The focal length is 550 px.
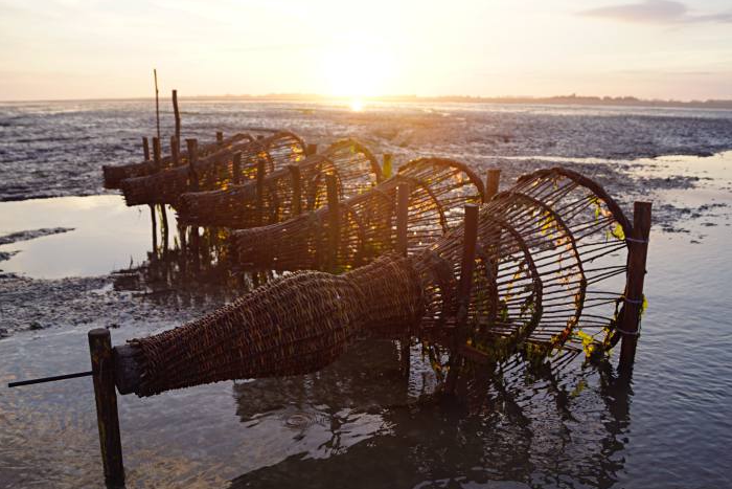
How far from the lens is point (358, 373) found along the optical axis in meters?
8.05

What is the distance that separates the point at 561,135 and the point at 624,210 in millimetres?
35270

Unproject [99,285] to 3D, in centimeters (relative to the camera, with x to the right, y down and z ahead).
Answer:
(-560, 86, 1135)

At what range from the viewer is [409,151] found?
36.4 metres

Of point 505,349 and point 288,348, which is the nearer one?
point 288,348

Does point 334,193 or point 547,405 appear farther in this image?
point 334,193

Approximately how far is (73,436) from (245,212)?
9.05 meters

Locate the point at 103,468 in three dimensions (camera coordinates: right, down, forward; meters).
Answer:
(-2.78, 2.37, 5.66)

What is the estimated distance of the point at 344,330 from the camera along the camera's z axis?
6.20 m

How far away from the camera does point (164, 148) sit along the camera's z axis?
42.3 meters

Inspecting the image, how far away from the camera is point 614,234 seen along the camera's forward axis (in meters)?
8.26

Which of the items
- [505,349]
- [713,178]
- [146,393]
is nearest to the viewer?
[146,393]

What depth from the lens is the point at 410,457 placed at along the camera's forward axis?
6133 millimetres

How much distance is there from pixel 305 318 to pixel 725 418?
18.2 ft

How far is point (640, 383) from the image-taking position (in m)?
7.93

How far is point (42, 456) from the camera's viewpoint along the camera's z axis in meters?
5.83

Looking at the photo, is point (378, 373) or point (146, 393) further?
point (378, 373)

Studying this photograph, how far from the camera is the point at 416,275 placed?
7.06 meters

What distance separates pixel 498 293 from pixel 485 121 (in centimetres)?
6305

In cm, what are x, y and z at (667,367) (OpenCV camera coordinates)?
(454, 184, 835)

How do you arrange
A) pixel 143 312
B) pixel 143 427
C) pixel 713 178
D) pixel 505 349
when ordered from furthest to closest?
pixel 713 178, pixel 143 312, pixel 505 349, pixel 143 427

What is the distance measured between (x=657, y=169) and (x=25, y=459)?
33160mm

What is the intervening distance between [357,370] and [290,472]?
2518 millimetres
